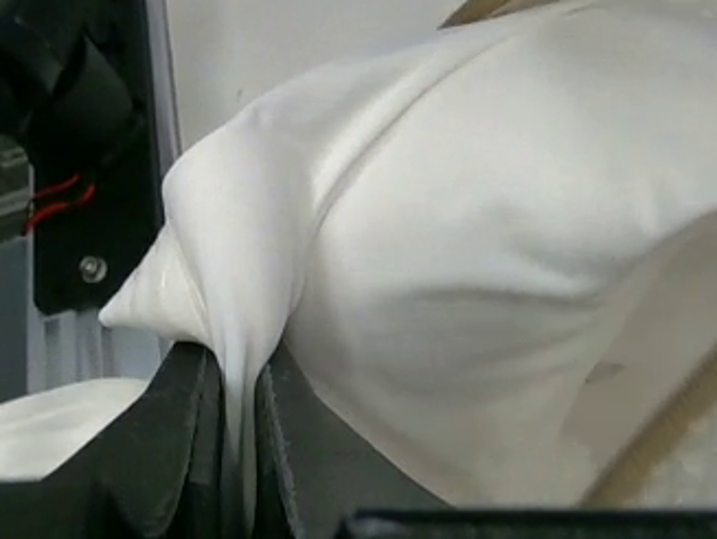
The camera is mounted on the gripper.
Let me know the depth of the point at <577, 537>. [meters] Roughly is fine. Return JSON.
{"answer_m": 0.03}
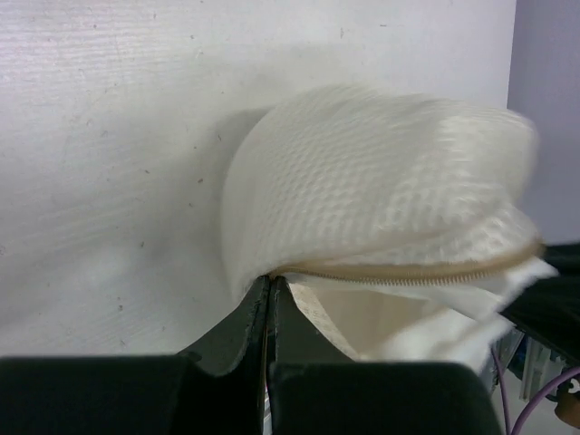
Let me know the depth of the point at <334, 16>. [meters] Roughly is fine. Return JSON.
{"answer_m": 0.27}
